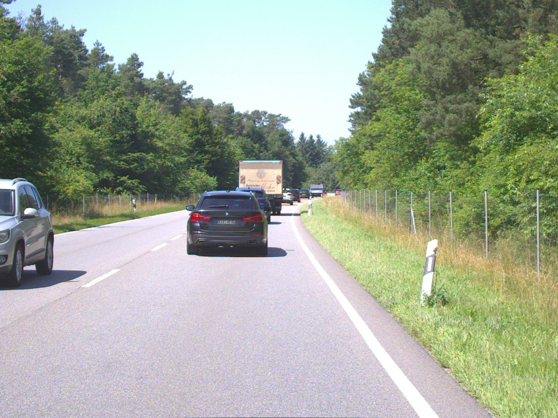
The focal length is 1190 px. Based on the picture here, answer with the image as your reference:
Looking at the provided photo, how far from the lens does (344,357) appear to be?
35.8ft

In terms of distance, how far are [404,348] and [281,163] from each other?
2273 inches

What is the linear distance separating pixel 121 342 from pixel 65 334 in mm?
784

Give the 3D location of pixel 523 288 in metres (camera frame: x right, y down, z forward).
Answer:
(3.36, 1.09, 16.48)

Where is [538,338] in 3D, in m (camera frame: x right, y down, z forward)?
(2.59, 1.29, 11.99)

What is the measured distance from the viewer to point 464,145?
59.5 m

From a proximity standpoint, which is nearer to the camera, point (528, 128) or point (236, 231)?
point (236, 231)

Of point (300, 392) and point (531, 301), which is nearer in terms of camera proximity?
point (300, 392)

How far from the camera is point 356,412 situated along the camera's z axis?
817 centimetres

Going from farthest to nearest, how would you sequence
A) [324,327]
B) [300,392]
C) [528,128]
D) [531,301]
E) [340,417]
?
1. [528,128]
2. [531,301]
3. [324,327]
4. [300,392]
5. [340,417]

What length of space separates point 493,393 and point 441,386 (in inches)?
29.0

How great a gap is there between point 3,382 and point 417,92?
5667 cm

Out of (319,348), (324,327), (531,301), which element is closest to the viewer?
(319,348)

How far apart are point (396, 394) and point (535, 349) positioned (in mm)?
2413

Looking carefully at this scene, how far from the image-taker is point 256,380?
376 inches

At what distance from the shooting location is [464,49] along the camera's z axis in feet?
184

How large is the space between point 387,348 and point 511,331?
4.74 ft

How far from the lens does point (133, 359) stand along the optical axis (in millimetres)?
10559

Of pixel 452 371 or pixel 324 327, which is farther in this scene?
pixel 324 327

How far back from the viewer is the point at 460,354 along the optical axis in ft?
33.6

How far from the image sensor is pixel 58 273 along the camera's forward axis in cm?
2062

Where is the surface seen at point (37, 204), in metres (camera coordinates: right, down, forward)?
(-4.21, -0.07, 20.78)

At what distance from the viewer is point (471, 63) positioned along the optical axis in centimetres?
5556
